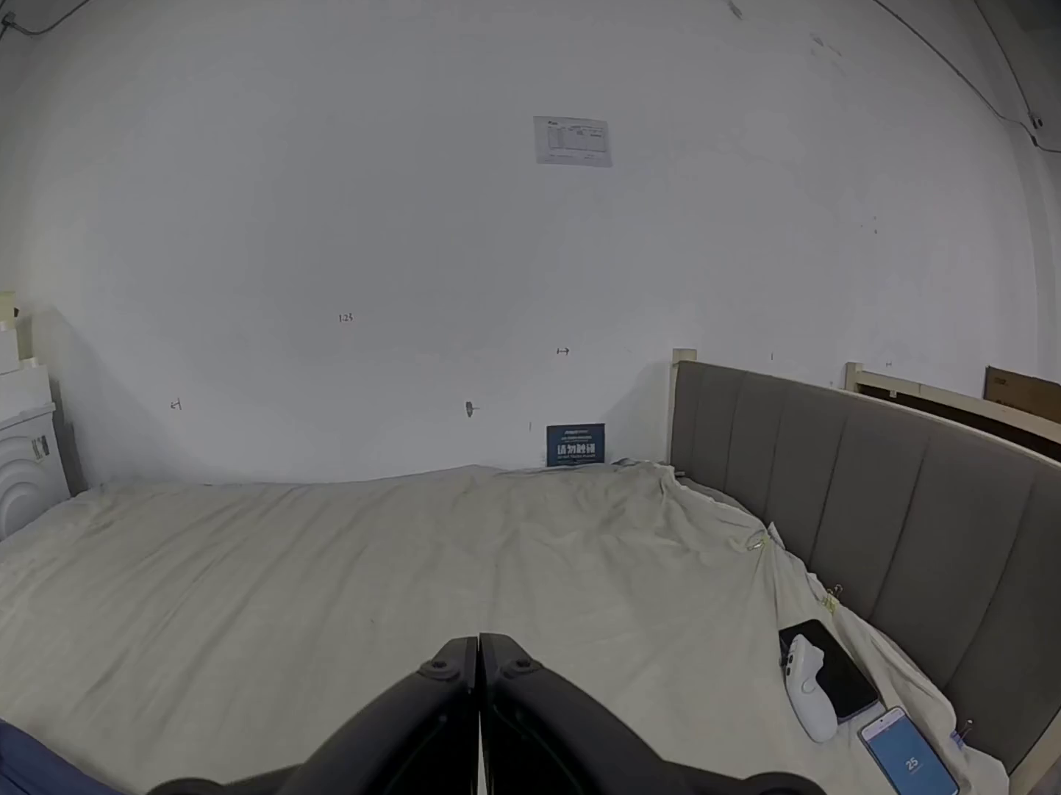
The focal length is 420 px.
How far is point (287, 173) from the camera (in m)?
0.963
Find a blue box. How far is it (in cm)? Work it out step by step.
Position in the image: (567, 443)
Edges: (547, 446), (604, 444)
Apparent span = sqrt((604 - 547)^2 + (446 - 444)^2) = 57 px
Real span ≈ 17.6 cm
Distance = focal length * real span / apparent span = 420 * 17.6 / 57 = 129.7 cm
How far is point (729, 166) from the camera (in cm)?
98.3
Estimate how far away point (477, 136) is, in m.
0.966
